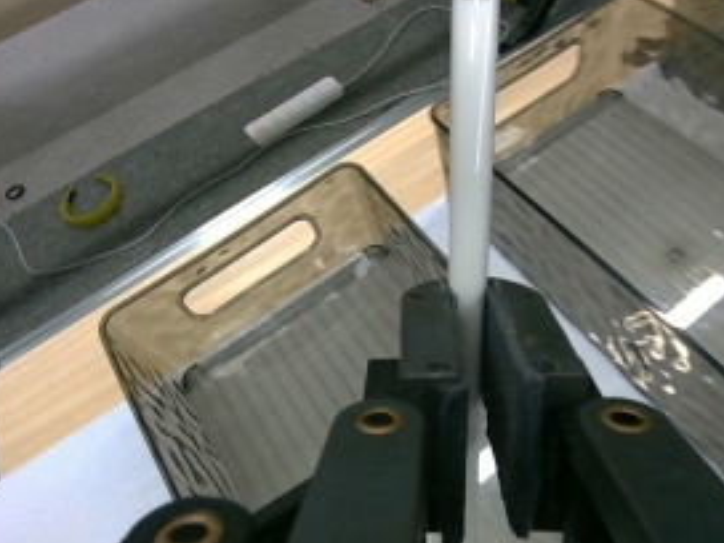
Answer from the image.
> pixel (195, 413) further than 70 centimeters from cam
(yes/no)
No.
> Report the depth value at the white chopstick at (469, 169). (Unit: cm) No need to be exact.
~9 centimeters.
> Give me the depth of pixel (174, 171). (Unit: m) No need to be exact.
~1.49 meters.
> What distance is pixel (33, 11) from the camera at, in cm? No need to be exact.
~134 centimeters.
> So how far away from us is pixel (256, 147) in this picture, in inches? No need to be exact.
~58 inches.
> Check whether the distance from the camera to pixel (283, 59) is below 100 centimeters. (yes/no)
No.
